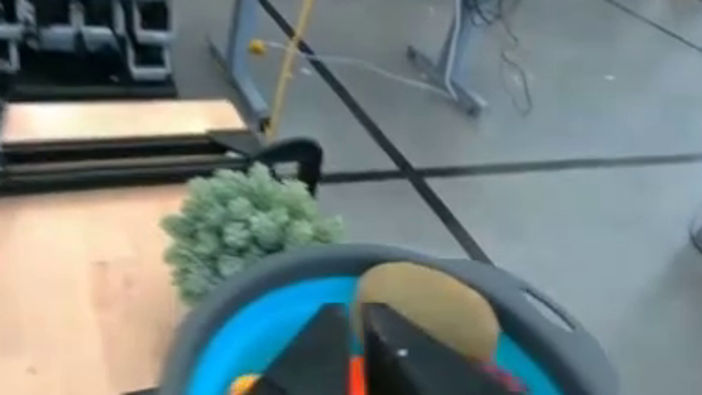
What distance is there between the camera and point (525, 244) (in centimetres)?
228.5

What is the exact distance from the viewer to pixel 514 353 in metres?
0.311

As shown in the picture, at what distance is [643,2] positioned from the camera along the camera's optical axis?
18.471ft

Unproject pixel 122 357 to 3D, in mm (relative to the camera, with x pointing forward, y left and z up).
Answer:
(473, 190, -133)

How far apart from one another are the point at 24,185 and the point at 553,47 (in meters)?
4.155

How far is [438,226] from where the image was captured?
2.254 metres

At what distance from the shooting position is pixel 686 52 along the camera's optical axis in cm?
483.8

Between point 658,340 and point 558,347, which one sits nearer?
point 558,347

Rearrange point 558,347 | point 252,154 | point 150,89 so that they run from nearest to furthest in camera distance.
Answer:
point 558,347 → point 252,154 → point 150,89

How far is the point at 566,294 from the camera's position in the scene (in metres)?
2.100

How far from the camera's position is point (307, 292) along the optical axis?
0.307m

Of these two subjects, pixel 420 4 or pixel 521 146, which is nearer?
pixel 521 146

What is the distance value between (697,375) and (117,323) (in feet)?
6.482

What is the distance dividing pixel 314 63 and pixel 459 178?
107.1 centimetres

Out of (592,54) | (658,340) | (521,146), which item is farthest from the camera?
(592,54)

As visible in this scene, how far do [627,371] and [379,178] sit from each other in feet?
3.591

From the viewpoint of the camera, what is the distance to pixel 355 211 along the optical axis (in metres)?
2.201

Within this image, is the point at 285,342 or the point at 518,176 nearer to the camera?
the point at 285,342

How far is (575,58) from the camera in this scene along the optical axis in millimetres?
4140

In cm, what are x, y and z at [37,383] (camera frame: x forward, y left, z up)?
(43.3, 24.3, -14.4)

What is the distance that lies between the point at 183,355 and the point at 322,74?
115.02 inches

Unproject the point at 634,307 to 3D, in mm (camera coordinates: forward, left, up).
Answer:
(2139, -972, -383)

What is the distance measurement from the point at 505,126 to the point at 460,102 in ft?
0.847
